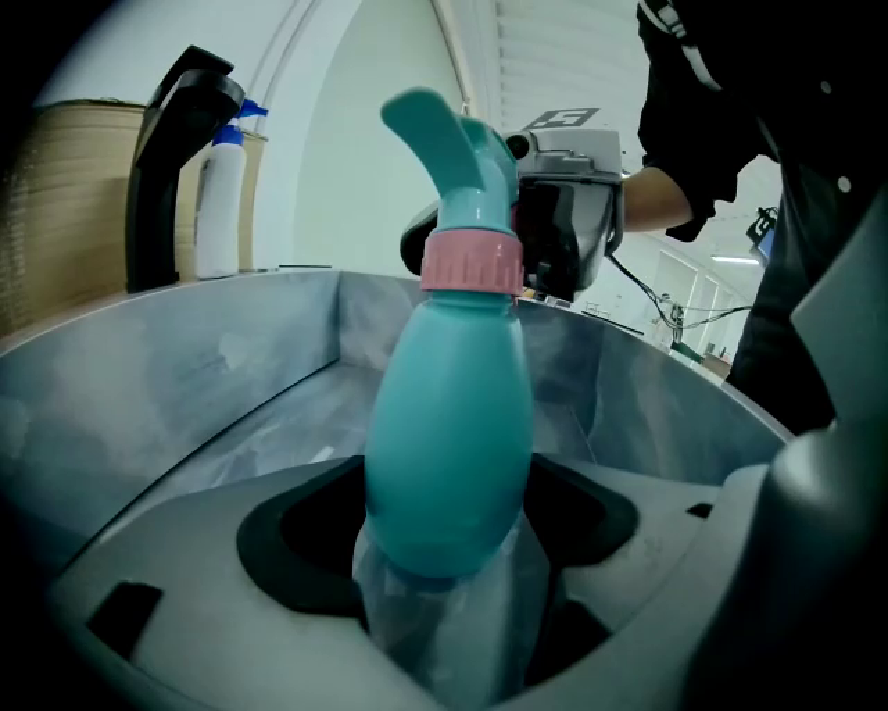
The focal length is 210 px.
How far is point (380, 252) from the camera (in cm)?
87.2
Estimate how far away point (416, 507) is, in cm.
6.1
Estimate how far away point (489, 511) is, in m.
0.063
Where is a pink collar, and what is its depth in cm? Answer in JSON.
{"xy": [472, 261], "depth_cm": 5.8}
